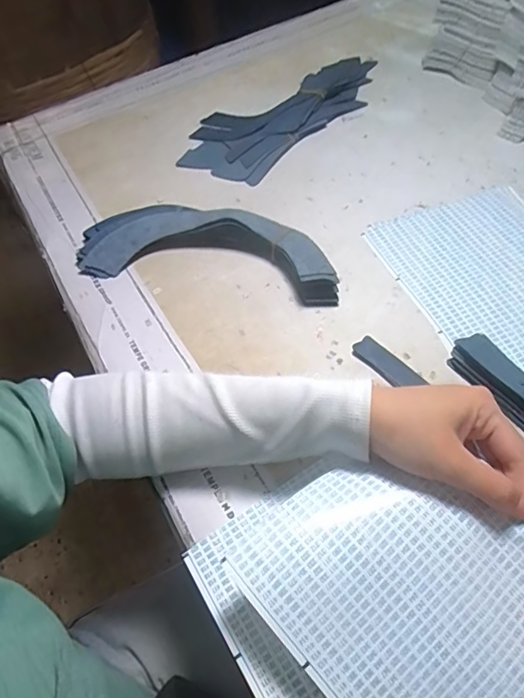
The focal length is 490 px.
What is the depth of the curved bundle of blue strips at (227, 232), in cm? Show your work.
Edges: (83, 234), (333, 268)
Real span ≈ 23.9 cm
Span in pixels = √((333 - 83)² + (268 - 234)²) = 252 px
Depth = focal length × real span / span in pixels = 490 × 23.9 / 252 = 46.5 cm
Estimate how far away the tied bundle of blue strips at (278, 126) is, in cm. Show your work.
Edges: (176, 163), (370, 81)
Real span ≈ 25.9 cm
Span in pixels = √((370 - 176)² + (163 - 81)²) = 211 px
Depth = focal length × real span / span in pixels = 490 × 25.9 / 211 = 60.1 cm
